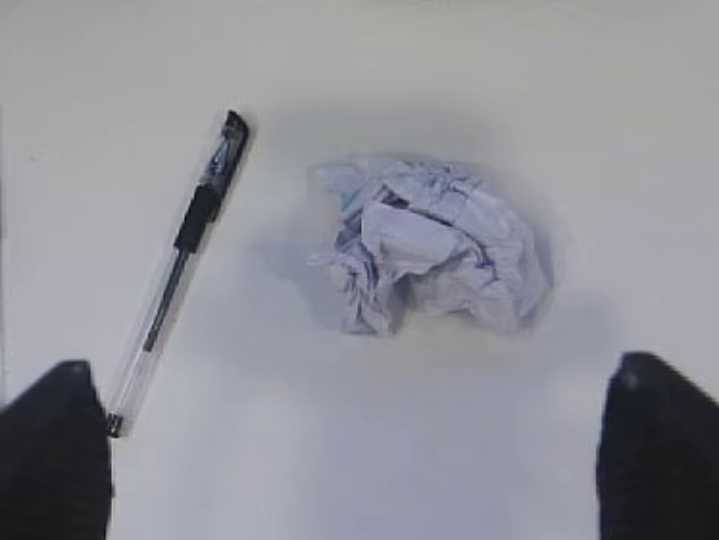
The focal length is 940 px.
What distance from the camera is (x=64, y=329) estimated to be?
42.0cm

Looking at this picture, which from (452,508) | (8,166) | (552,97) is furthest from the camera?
(8,166)

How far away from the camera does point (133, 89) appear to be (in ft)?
1.470

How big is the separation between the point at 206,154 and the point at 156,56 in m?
0.061

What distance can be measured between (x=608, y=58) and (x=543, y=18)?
35 mm

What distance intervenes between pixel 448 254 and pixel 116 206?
6.56 inches

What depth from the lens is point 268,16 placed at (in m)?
0.445

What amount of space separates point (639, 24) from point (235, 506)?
0.265m

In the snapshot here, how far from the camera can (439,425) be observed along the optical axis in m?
0.378

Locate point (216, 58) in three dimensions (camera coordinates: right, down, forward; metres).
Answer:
(-0.069, -0.101, 0.444)

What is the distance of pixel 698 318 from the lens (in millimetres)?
370

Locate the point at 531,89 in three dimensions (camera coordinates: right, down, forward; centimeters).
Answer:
(7.6, -7.9, 40.9)

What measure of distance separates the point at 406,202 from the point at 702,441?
0.279 meters

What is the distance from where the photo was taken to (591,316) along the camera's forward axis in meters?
0.378

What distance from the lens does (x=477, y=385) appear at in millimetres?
380

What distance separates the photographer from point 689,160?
0.387 meters

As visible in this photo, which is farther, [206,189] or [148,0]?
[148,0]

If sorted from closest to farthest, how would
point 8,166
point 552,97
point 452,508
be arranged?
point 452,508, point 552,97, point 8,166

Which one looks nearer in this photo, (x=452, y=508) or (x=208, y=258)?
(x=452, y=508)

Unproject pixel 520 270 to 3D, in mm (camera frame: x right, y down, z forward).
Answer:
(62, 0, 367)

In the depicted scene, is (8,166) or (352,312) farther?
(8,166)

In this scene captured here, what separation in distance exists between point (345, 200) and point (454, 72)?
3.11 inches

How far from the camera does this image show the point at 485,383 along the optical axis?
379 mm
